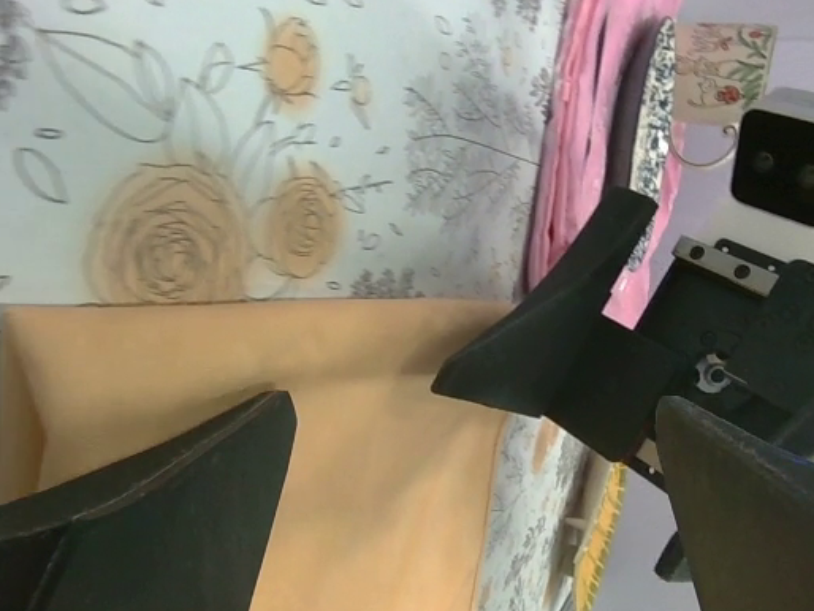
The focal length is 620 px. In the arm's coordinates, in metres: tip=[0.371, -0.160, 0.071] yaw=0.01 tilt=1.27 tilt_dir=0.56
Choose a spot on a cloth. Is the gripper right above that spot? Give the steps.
Cloth: at (366, 594)
Where the gripper would land: (301, 379)
Offset right in the picture ≈ 0.027 m
Offset up in the picture ≈ -0.098 m
Picture right, in the arm's axes = (cos(yaw), sin(yaw)) = (cos(0.01), sin(0.01)) = (1.000, 0.010)
Picture up, in the arm's axes = (-sin(yaw), cos(yaw)) = (-0.010, 1.000)
Move = offset right × picture right + offset up × picture up = 0.027 × (1.000, 0.010) + (-0.098) × (-0.010, 1.000) = (0.028, -0.098) m
Target = tip + move = (0.371, -0.160) + (0.028, -0.098) = (0.399, -0.258) m
Length of the move = √(0.028² + (-0.098)²) = 0.102 m
Lined up (within 0.02 m)? 0.102 ≥ 0.02, so no
